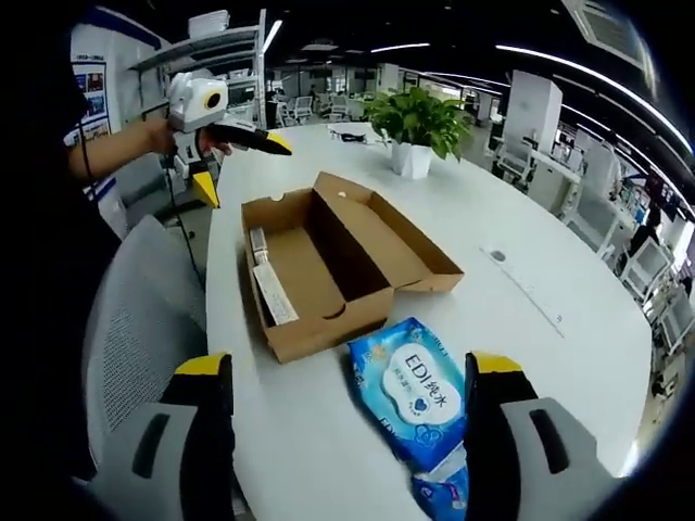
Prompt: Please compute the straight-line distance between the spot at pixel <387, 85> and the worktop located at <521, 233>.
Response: About 6.796 metres

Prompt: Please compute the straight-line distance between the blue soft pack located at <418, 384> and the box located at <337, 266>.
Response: About 0.248 metres

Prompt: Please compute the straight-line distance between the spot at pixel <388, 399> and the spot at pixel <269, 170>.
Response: About 0.823 metres

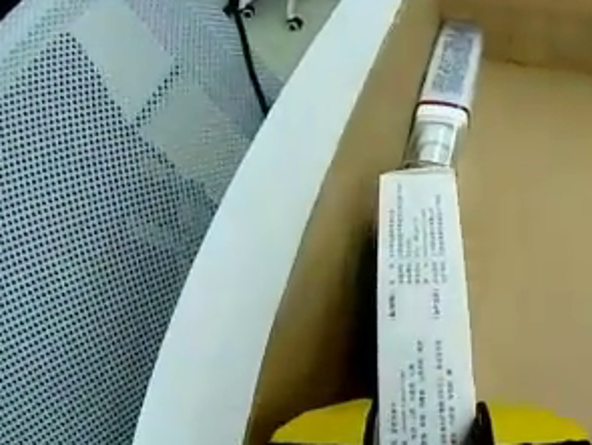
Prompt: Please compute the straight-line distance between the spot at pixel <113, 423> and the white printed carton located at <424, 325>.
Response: About 0.221 metres

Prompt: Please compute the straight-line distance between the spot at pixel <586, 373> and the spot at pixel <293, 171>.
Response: About 0.191 metres

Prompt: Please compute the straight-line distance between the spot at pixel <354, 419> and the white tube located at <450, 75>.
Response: About 0.188 metres

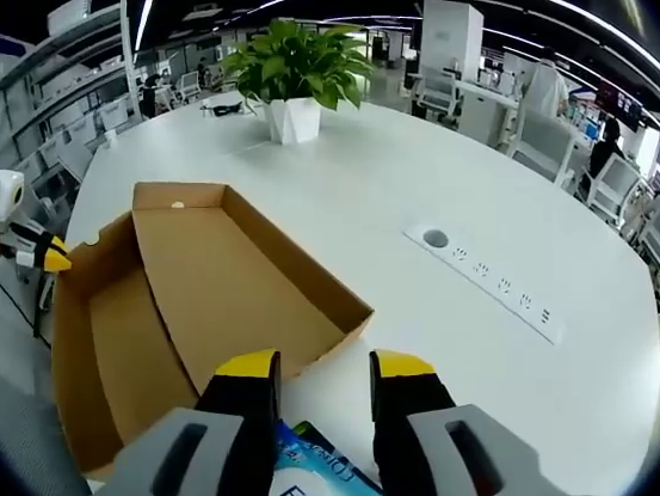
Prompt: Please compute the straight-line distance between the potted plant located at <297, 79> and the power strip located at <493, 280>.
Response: About 0.544 metres

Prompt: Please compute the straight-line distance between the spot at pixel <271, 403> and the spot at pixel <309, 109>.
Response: About 0.618 metres

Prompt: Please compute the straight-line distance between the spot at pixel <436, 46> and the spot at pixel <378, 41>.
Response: About 1.523 metres

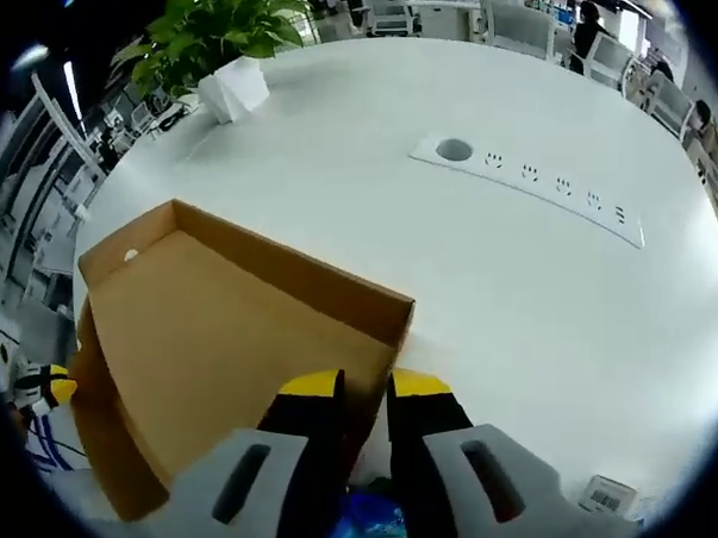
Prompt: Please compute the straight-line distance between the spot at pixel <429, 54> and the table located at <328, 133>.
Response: About 0.391 metres

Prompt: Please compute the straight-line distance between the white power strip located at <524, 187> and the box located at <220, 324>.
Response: About 0.298 metres

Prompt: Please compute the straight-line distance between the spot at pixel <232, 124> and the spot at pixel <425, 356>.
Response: About 0.537 metres

